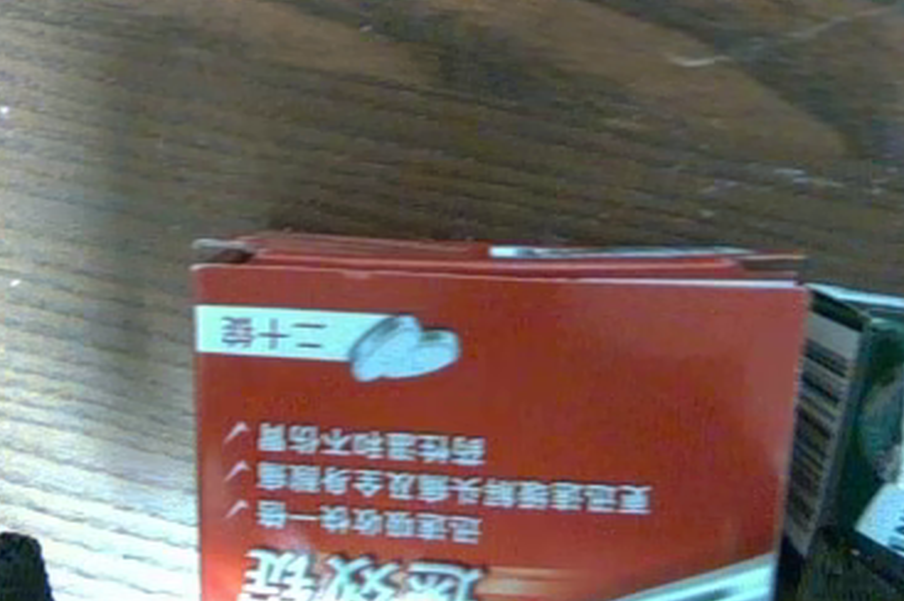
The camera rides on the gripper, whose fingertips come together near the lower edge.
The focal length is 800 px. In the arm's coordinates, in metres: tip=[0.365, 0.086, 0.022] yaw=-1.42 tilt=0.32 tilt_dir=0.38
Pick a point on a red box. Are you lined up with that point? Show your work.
Red box: pixel (493, 415)
Going straight down, the gripper lands at: (398, 564)
Error right in the image ≈ 0.011 m
Error up in the image ≈ 0.020 m
Image right, in the arm's axes = (cos(yaw), sin(yaw)) = (cos(-1.42), sin(-1.42)) = (0.150, -0.989)
Image up, in the arm's axes = (-sin(yaw), cos(yaw)) = (0.989, 0.150)
Move = error right × image right + error up × image up = 0.011 × (0.150, -0.989) + 0.020 × (0.989, 0.150) = (0.021, -0.008) m
Goal = tip + move = (0.365, 0.086) + (0.021, -0.008) = (0.386, 0.078) m
Distance to move = √(0.021² + (-0.008)²) = 0.022 m
Lined up (within 0.02 m)? 0.022 ≥ 0.02, so no
